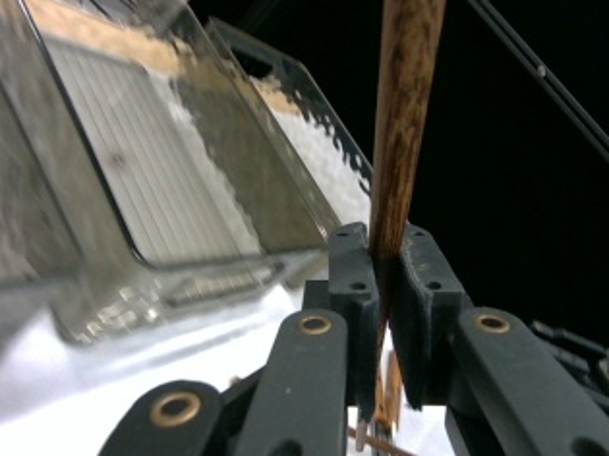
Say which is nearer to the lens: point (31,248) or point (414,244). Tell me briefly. Point (414,244).
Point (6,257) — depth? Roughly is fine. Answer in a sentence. Point (6,257) sits about 8 inches away.
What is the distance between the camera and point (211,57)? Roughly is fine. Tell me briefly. 15 inches or so.
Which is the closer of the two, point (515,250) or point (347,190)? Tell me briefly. Point (347,190), I think.
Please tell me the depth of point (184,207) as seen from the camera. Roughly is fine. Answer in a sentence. I'd estimate 13 inches.
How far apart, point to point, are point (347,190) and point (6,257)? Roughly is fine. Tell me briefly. Around 14 inches.
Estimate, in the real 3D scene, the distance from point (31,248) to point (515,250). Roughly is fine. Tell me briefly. Roughly 45 inches in a straight line.
